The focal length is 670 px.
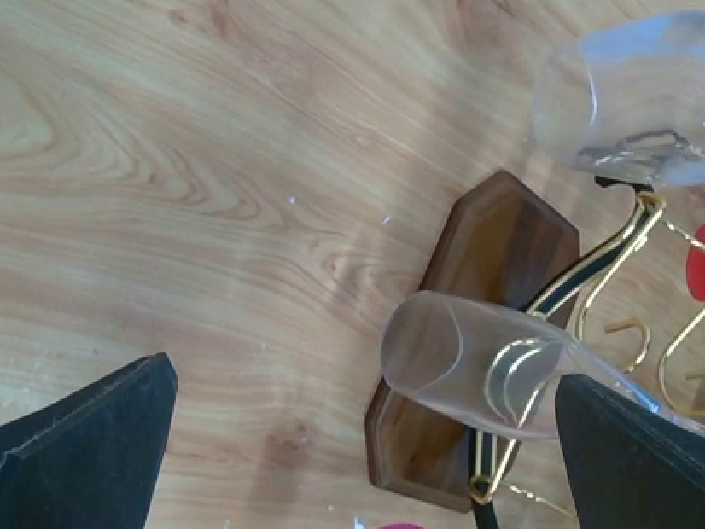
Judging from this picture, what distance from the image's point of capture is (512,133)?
443 mm

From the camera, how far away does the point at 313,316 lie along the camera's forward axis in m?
0.369

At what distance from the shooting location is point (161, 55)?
0.306 metres

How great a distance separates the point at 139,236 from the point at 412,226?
0.163 meters

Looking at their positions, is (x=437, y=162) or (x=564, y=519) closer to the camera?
(x=437, y=162)

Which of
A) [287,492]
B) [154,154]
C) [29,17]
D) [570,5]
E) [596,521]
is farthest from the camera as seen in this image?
[570,5]

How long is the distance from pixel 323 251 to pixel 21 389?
163 mm

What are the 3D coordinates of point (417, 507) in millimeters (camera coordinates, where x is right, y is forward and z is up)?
(43, 434, -161)

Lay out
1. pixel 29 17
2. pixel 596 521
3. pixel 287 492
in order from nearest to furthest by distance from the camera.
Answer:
pixel 596 521 < pixel 29 17 < pixel 287 492

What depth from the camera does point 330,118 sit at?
0.361 meters

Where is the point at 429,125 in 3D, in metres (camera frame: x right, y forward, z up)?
(0.046, 0.400, 0.083)

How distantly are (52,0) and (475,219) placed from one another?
25.5 cm

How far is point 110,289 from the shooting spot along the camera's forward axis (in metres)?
0.304

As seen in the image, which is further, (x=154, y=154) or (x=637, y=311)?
(x=637, y=311)

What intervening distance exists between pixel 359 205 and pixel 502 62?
14.3 cm

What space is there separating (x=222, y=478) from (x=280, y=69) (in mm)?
214

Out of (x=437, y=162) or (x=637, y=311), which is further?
(x=637, y=311)

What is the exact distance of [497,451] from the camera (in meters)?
0.414

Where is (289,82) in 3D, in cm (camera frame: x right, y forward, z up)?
(-3.2, 34.4, 9.2)

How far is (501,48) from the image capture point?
427 millimetres

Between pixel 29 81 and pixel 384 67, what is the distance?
7.25 inches

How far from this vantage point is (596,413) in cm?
12.0

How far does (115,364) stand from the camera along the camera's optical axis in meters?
0.309
